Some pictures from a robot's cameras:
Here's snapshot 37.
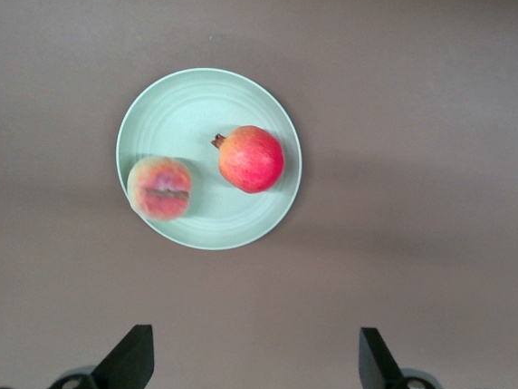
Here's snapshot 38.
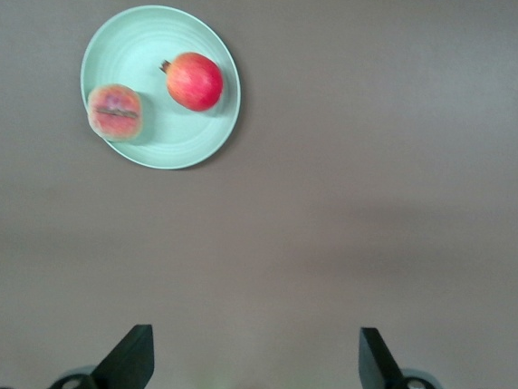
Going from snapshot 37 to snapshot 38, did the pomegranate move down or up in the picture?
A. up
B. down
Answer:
A
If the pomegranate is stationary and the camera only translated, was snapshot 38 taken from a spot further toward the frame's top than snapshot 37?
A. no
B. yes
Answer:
A
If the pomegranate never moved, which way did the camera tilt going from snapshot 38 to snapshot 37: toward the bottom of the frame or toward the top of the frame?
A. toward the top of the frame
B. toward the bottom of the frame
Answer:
A
